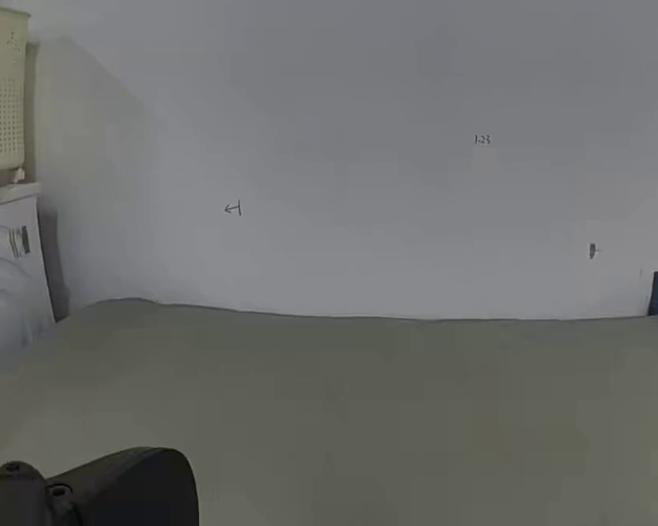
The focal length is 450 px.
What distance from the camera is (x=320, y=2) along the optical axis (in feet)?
3.301

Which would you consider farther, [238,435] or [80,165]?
[80,165]

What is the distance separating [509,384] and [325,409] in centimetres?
35.1

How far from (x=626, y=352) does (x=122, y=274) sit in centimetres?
137.1

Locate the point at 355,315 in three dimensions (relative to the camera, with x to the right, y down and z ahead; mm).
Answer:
(68, 141, 1208)

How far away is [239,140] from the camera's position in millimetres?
1130

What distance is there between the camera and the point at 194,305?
1226 millimetres

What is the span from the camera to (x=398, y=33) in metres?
1.000

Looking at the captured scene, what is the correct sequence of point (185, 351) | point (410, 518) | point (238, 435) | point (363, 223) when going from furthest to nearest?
1. point (363, 223)
2. point (185, 351)
3. point (238, 435)
4. point (410, 518)

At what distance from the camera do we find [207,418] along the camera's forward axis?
71.8cm

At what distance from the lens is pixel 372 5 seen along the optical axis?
3.247 feet

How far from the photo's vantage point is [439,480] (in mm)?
555

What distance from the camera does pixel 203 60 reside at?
3.566ft

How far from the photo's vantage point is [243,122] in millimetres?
1116

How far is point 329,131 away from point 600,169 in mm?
721

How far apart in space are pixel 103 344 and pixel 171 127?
57.3 cm

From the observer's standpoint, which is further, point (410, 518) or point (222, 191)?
point (222, 191)

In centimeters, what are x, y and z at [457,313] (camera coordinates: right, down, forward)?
(34.3, 14.0, 116.7)

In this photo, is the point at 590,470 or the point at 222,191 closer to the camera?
the point at 590,470

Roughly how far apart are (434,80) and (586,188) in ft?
1.619

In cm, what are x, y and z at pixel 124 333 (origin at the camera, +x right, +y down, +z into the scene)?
(-50.2, 16.7, 102.8)

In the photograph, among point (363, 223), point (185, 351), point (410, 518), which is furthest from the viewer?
point (363, 223)

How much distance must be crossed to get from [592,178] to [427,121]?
0.469 metres
